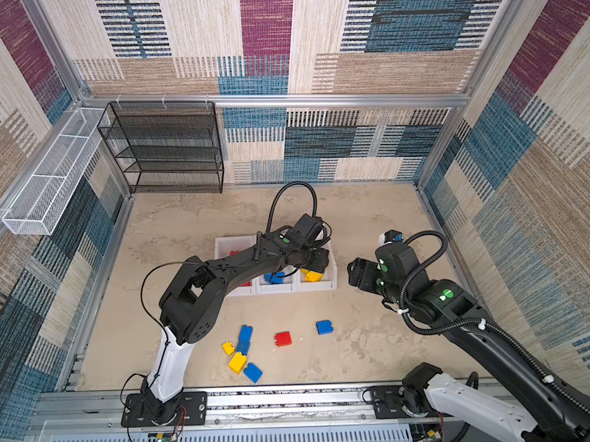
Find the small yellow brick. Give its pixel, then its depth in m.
(228, 348), 0.831 m
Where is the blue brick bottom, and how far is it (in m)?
(252, 371), 0.802 m
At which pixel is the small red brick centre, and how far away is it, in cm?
(281, 339), 85.0 cm
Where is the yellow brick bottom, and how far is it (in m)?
(237, 364), 0.794 m
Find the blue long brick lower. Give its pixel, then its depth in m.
(246, 332), 0.863 m
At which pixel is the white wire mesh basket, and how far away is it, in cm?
(39, 204), 71.8 cm
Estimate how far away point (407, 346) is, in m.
0.838
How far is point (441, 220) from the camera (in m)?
1.141
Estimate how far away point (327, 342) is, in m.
0.849
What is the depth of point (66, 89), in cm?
90.0
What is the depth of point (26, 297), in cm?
74.1
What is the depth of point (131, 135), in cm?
106.3
